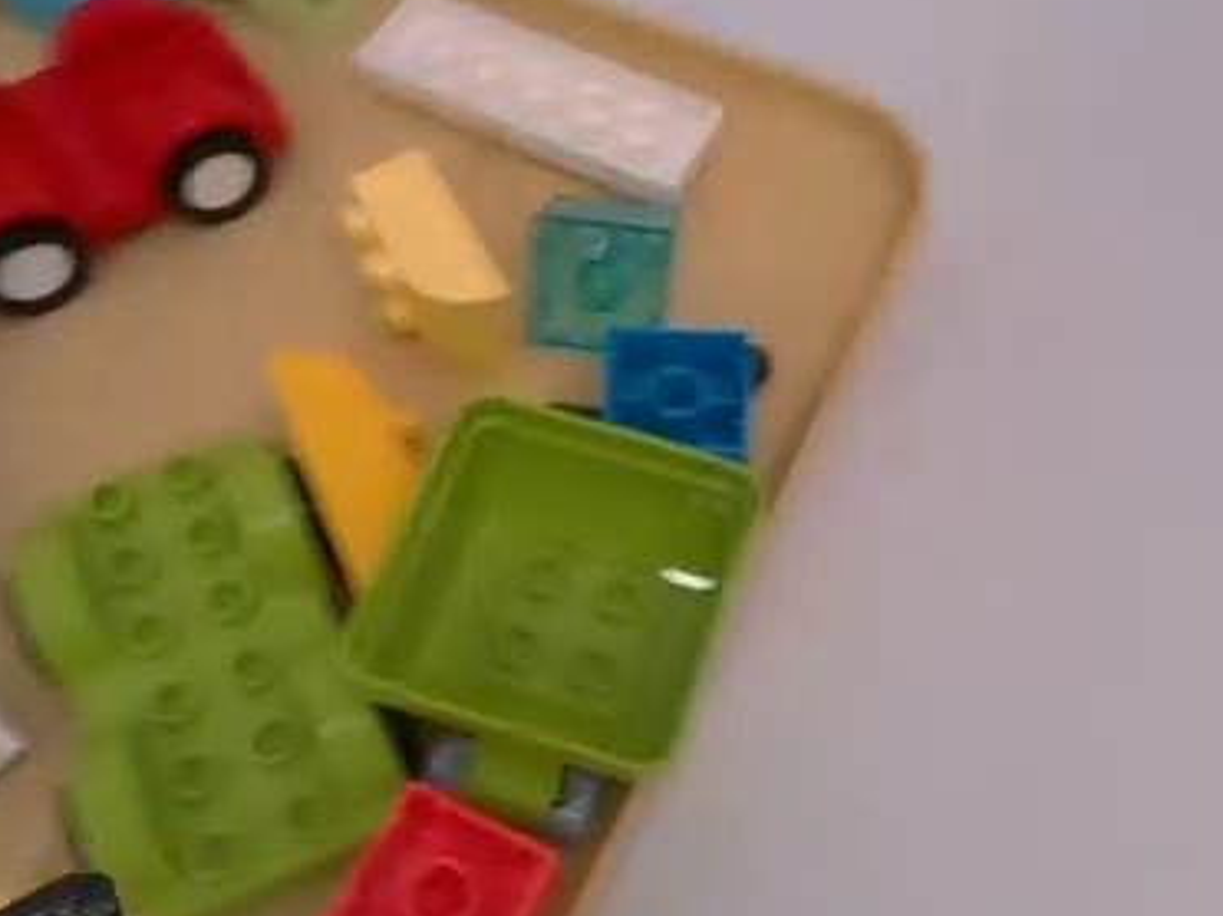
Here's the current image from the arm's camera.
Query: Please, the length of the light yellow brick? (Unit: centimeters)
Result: about 5.5 cm
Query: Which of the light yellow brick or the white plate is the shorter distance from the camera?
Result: the light yellow brick
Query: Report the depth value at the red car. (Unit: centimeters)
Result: about 31.5 cm
